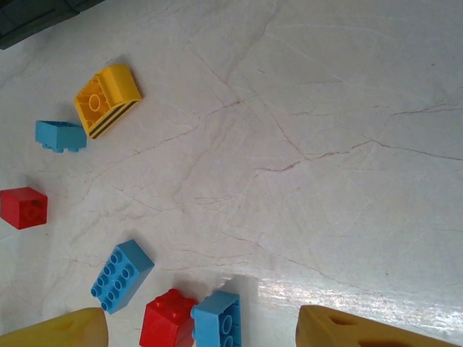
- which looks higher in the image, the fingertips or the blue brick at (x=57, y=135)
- In the image, the blue brick at (x=57, y=135) appears higher than the fingertips.
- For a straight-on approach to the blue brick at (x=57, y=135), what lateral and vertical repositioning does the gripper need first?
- Correction is 11.9 cm to the left and 0.0 cm up.
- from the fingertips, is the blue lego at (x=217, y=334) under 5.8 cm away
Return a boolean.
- false
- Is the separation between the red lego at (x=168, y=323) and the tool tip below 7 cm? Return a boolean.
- false
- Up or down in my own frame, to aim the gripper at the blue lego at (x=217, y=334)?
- For pointing at the blue lego at (x=217, y=334), the required vertical shift in gripper coordinates is down.
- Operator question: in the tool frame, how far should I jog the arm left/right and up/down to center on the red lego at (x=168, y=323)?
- The alignment correction needed for the red lego at (x=168, y=323) in the gripper frame is 2.1 cm to the left and 11.1 cm down.
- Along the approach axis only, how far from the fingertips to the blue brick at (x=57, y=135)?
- Something like 20.4 cm.
